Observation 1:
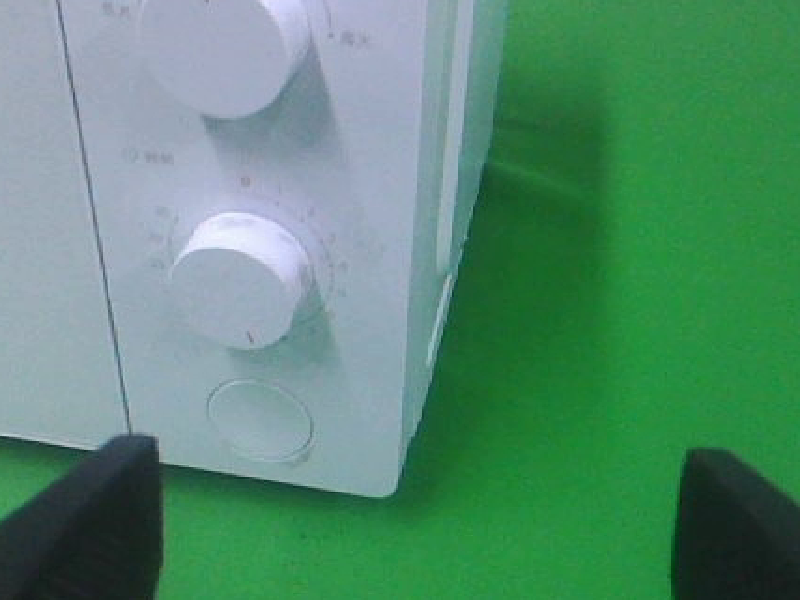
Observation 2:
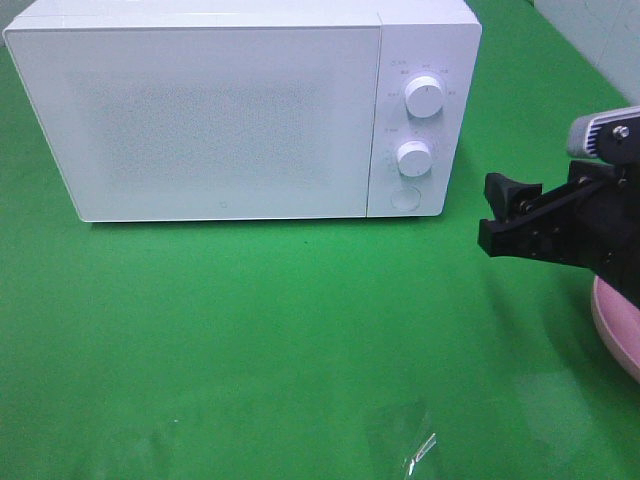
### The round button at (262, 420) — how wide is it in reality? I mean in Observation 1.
About 3.3 cm.

